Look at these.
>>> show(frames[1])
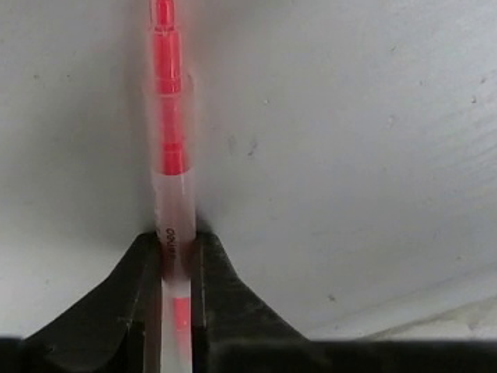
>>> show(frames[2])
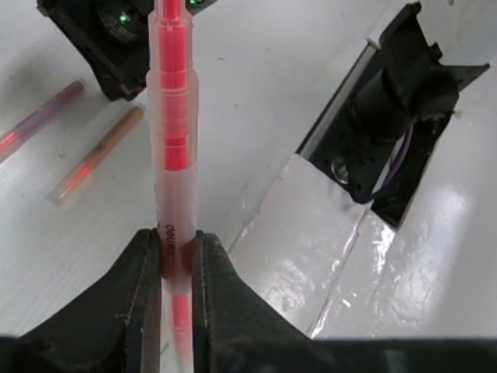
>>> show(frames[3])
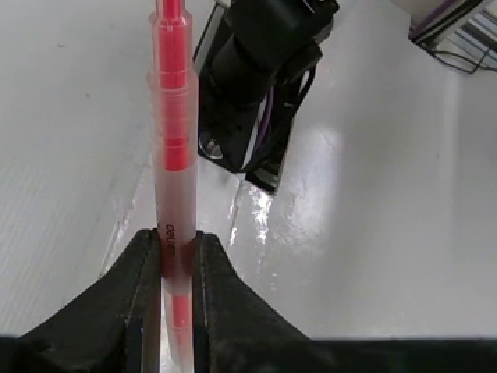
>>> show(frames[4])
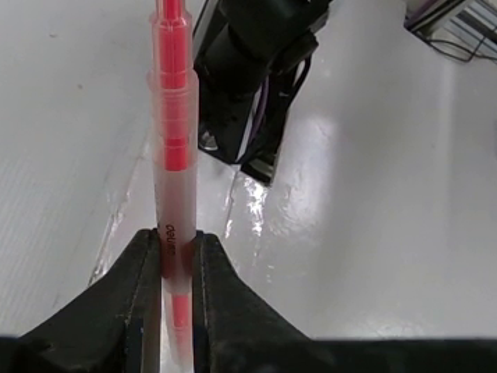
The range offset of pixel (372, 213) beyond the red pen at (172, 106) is 48.9 cm.
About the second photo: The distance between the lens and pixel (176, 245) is 13.2 cm.
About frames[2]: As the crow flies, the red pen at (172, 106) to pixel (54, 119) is 37.2 cm.
